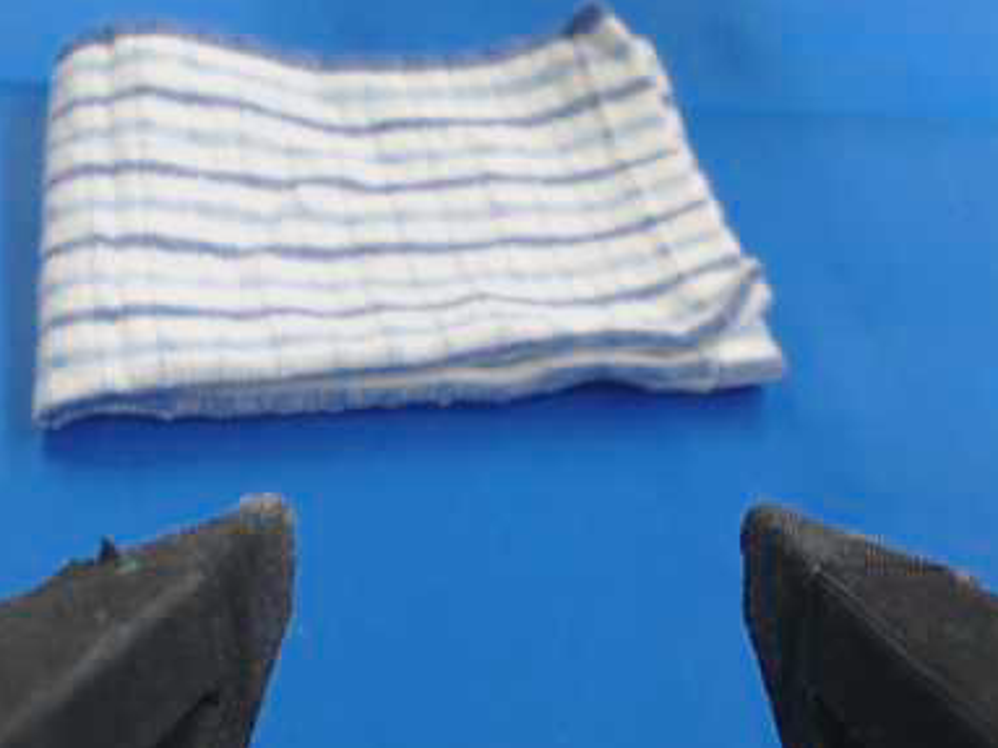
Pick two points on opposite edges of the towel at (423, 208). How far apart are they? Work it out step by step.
Actual size ≈ 18.5 cm
Opposite edges: (43, 229), (709, 193)
Size in pixels = √((709 - 43)² + (229 - 193)²) = 667 px
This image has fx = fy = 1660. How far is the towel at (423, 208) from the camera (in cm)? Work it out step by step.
Depth = focal length · actual size / size in pixels = 1660 · 18.5 / 667 = 46.0 cm
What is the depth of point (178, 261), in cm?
43.2
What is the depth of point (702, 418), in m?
0.435
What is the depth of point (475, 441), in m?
0.421
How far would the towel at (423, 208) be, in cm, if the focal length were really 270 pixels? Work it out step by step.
Depth = focal length · actual size / size in pixels = 270 · 18.5 / 667 = 7.5 cm
